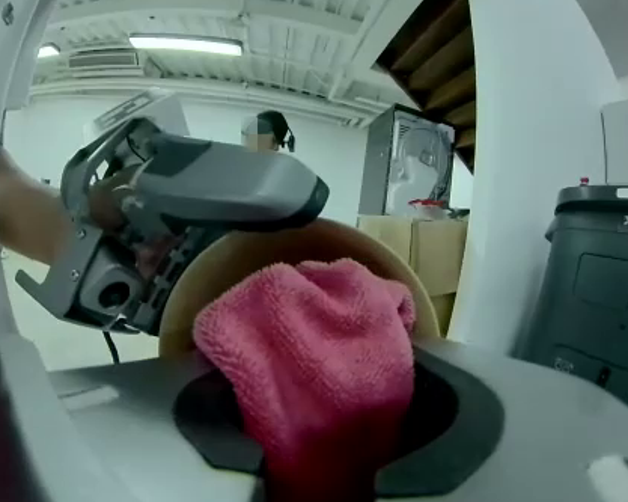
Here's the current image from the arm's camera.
Q: Farther one, the cloth at pixel (309, 364) or the point at (202, 79)? Answer in a sentence.
A: Between the cloth at pixel (309, 364) and the point at (202, 79), the one lying at greater depth is the point at (202, 79).
Q: Given the point at (514, 229) and the point at (244, 219), return the one farther from the camera. Answer in a sentence.
A: Seen from the camera, of the point at (514, 229) and the point at (244, 219) the further one is the point at (514, 229).
Q: What distance is the point at (396, 80) from the camera at, in cm? Answer in a sentence.
A: The picture puts the point at (396, 80) at a depth of 179.8 cm.
Q: Now find how far the point at (396, 80) is from the cloth at pixel (309, 364). (in cm) Answer in a sentence.
A: The distance of the cloth at pixel (309, 364) from the point at (396, 80) is about 257.5 cm.
Q: ok so the point at (277, 175) and the point at (445, 103), which one is further away from the camera in this shot
Answer in a sentence.
A: Looking at the point at (277, 175) and the point at (445, 103), the one further back is the point at (445, 103).
Q: Would you say the point at (467, 59) sits under 53 cm away from the camera?
A: no
Q: Say how far the point at (514, 229) is from the point at (277, 175). (in cm) Answer in a sentence.
A: The estimated distance from the point at (277, 175) to the point at (514, 229) is 88.1 cm.
